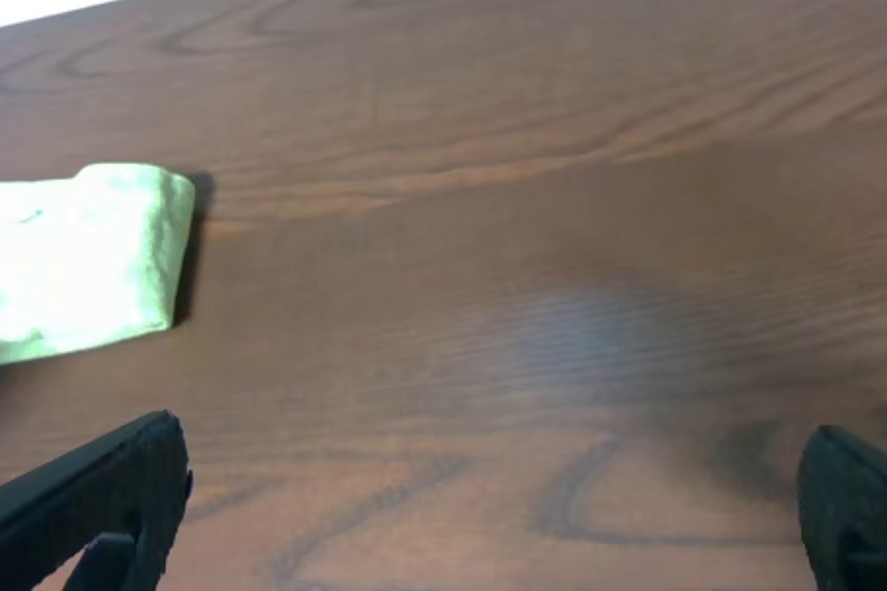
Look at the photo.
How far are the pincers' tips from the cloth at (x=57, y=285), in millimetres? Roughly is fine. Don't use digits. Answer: four hundred nine millimetres
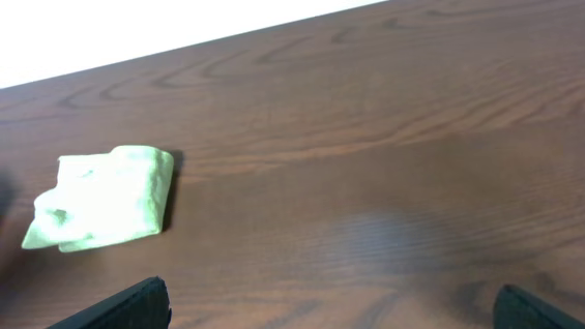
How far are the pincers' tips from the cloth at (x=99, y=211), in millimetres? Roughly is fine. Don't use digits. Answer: four hundred nine millimetres
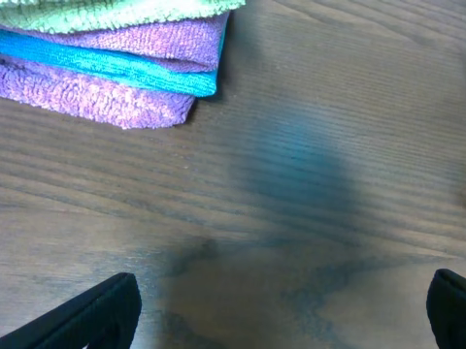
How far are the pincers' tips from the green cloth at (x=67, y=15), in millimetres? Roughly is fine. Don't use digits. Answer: one hundred thirty-three millimetres
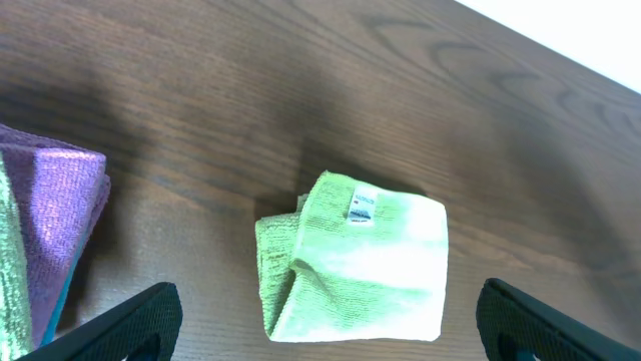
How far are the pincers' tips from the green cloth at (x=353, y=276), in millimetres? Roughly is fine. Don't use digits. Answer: one hundred sixty-four millimetres
